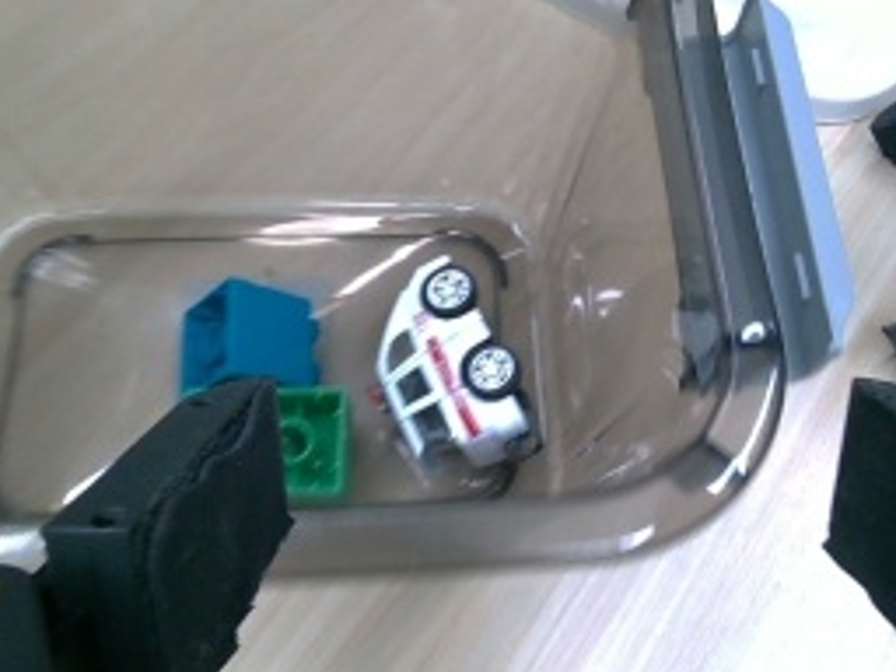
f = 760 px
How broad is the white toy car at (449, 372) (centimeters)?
3.7

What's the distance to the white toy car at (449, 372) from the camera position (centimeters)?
21.6

